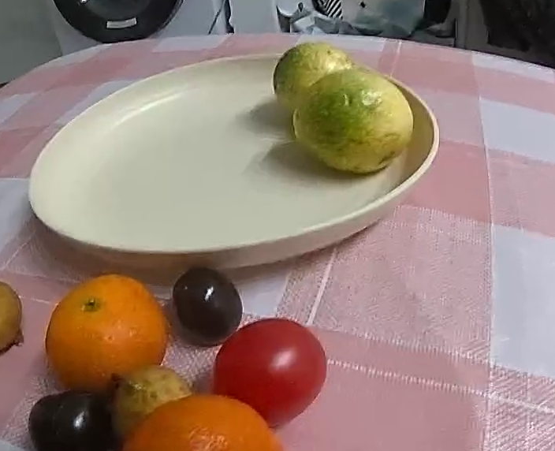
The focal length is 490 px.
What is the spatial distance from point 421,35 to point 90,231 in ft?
5.20

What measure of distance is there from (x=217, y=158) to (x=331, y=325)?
0.430 ft

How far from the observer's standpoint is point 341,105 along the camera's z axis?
0.22 meters

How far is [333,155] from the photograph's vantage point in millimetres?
226

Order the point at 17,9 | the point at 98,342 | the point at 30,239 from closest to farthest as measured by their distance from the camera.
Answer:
the point at 98,342
the point at 30,239
the point at 17,9

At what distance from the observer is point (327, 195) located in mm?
230

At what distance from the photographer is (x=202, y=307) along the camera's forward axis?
0.519 ft

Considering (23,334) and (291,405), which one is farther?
(23,334)

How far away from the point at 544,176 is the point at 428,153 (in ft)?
0.28

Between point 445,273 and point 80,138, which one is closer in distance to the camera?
point 445,273

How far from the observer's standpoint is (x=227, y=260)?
0.580 feet

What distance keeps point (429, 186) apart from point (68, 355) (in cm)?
18.2

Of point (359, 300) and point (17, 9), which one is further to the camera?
point (17, 9)

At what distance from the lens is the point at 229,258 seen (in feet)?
0.58

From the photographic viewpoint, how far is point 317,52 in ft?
0.85

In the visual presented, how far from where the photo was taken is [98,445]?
12.6 centimetres

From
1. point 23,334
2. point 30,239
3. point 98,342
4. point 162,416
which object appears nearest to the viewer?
point 162,416

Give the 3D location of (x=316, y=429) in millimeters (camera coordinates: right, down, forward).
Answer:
(13, 61, 137)

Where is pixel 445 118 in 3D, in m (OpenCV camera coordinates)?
(0.108, -0.074, 0.297)

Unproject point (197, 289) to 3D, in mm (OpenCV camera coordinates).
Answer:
(-27, 21, 160)

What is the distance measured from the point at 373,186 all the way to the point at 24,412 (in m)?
0.18

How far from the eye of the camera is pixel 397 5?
68.29 inches

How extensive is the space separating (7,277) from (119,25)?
1.56 meters
